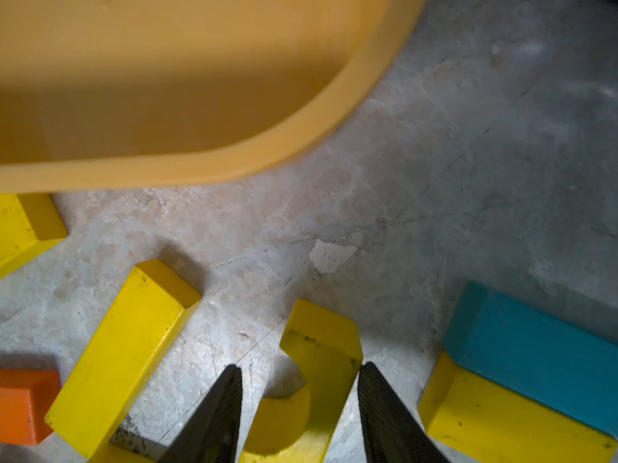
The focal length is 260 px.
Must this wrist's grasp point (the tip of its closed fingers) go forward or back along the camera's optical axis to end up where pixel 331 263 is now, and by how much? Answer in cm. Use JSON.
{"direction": "forward", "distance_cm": 2.1}

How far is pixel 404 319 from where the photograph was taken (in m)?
0.117

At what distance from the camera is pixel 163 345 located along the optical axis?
11.1cm

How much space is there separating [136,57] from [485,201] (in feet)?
0.528

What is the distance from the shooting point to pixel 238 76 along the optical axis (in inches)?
4.31

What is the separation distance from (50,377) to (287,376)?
123mm

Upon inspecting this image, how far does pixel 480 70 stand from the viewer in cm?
10.9

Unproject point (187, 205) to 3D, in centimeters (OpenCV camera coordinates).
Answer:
(-5.6, -1.2, 11.7)

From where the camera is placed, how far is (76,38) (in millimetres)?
110

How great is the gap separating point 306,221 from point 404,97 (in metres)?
0.063

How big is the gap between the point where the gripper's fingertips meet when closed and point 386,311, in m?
0.048

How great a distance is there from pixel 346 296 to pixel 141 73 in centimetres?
13.0

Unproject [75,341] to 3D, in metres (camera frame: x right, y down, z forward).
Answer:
(-0.120, 0.053, 0.126)

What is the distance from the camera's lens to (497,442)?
0.106 meters

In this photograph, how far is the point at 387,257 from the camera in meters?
0.116

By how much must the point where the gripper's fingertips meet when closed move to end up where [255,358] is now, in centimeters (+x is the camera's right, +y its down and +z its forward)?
(-2.0, 0.6, 2.6)

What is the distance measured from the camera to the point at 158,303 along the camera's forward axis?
0.109 meters

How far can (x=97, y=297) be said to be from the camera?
12.3cm

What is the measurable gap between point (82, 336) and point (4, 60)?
0.425 ft

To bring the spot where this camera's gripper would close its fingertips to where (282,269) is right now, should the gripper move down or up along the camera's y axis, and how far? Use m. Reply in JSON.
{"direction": "up", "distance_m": 0.034}

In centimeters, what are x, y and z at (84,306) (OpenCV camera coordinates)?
(-11.3, 3.5, 12.4)

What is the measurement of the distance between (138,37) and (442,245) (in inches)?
6.18
